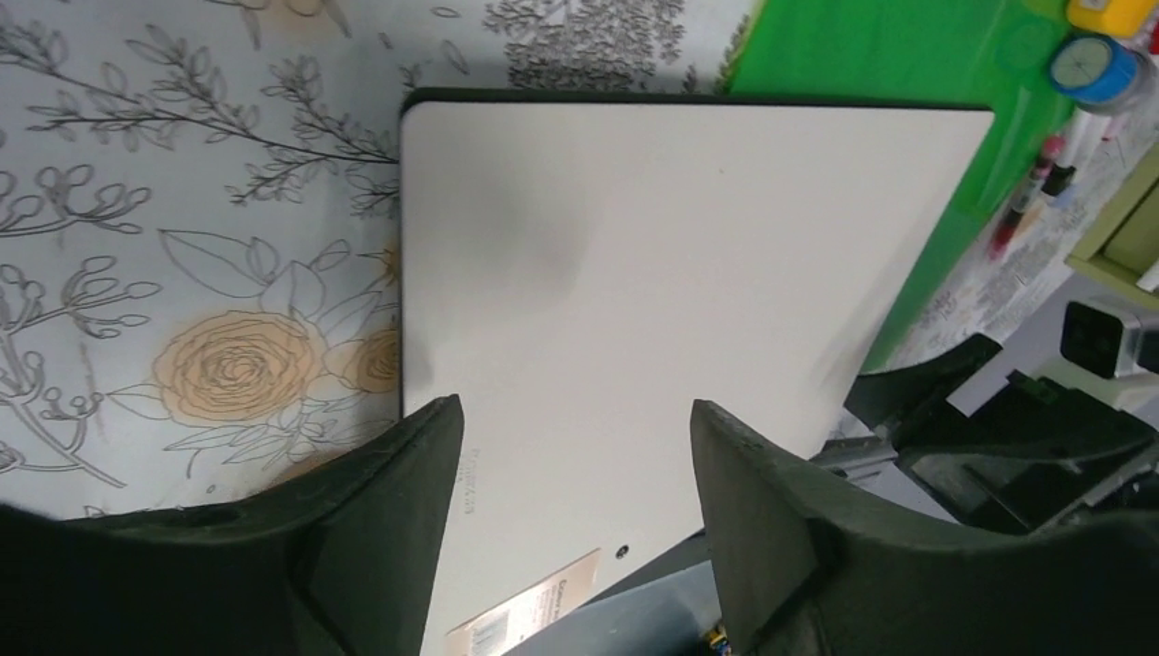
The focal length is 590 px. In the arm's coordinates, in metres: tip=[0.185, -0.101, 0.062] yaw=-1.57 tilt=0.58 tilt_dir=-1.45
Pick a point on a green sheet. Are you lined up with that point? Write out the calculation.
Green sheet: at (895, 51)
Spot straight below the gripper: (507, 325)
Error right in the picture: about 0.178 m
Error up in the picture: about 0.037 m
Picture right, in the arm's axes = (cos(yaw), sin(yaw)) = (cos(-1.57), sin(-1.57)) = (0.001, -1.000)
Picture up, in the arm's axes = (-sin(yaw), cos(yaw)) = (1.000, 0.001)
Move = error right * picture right + error up * picture up = 0.178 * (0.001, -1.000) + 0.037 * (1.000, 0.001) = (0.037, -0.178) m
Goal = tip + move = (0.185, -0.101) + (0.037, -0.178) = (0.222, -0.279) m
Length of the move = sqrt(0.037^2 + (-0.178)^2) = 0.182 m
Lined up (within 0.02 m)? 0.182 >= 0.02, so no
